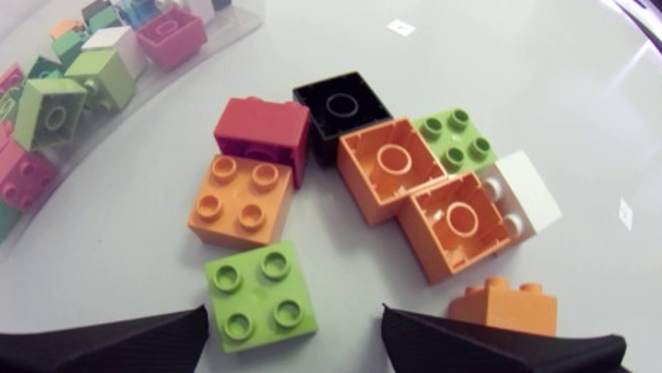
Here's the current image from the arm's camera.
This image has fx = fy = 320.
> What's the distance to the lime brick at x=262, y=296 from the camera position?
roughly 10.2cm
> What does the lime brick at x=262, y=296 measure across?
roughly 3.2cm
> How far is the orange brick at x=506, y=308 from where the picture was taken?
roughly 8.4cm
